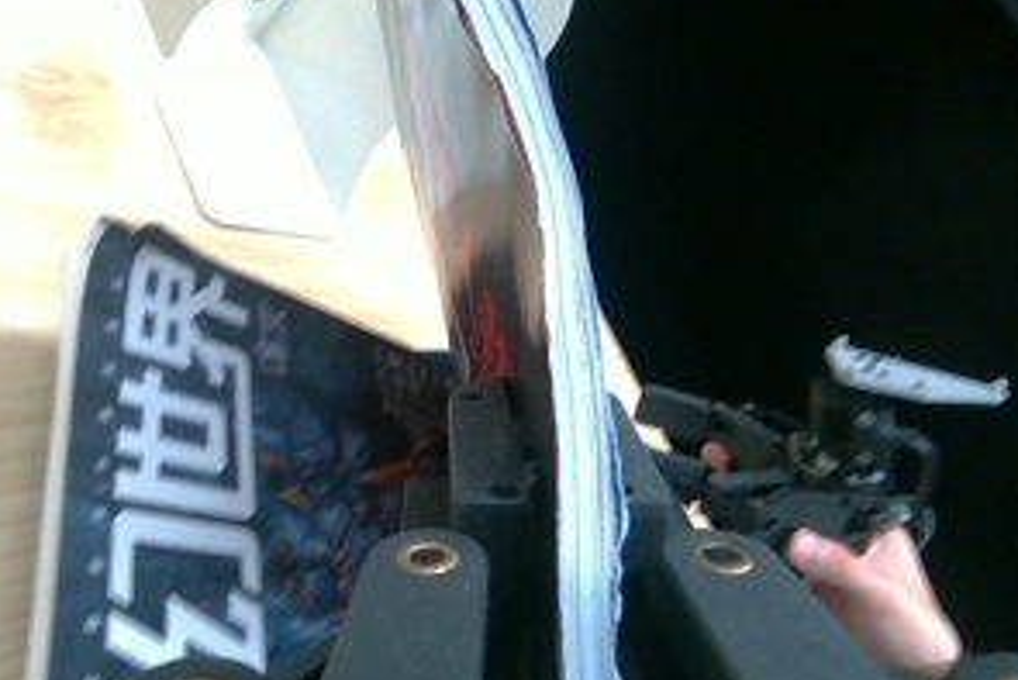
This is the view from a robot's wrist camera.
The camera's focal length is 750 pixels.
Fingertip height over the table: 16.5 centimetres
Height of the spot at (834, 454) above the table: 13.6 centimetres
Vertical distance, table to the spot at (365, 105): 4.6 centimetres
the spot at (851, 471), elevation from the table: 14.0 centimetres
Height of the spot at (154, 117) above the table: 0.0 centimetres
